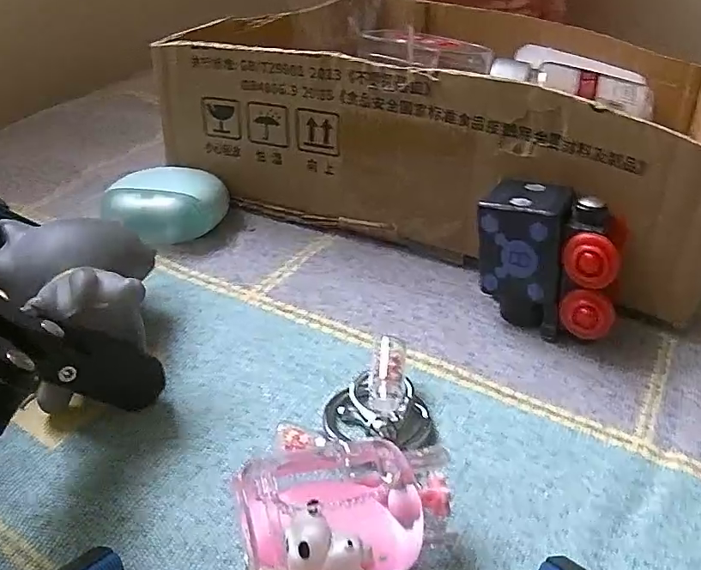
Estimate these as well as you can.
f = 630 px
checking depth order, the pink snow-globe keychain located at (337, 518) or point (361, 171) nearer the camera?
The pink snow-globe keychain located at (337, 518) is nearer the lens.
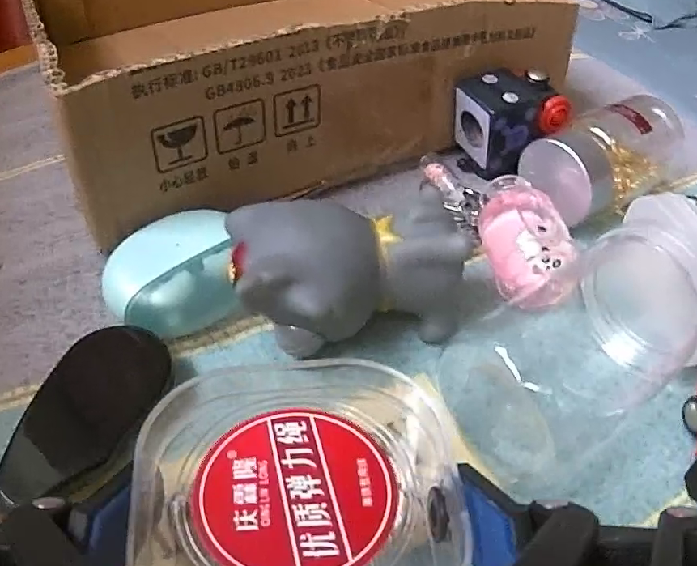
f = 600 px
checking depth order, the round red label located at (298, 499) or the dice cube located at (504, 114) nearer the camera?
The round red label is nearer the lens.
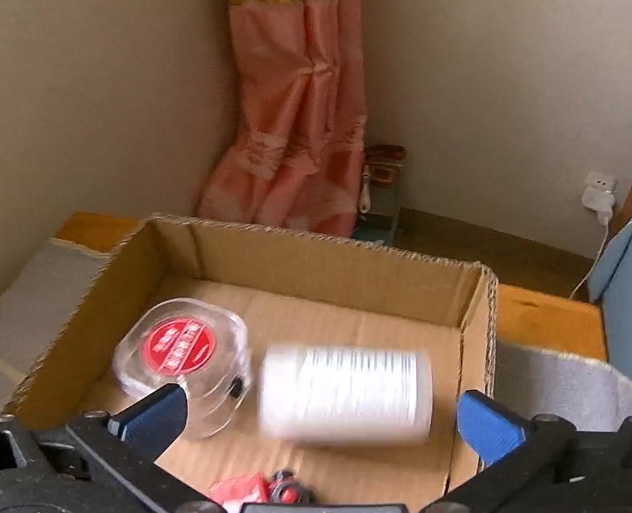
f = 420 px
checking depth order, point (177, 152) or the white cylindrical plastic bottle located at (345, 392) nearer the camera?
The white cylindrical plastic bottle located at (345, 392) is nearer the lens.
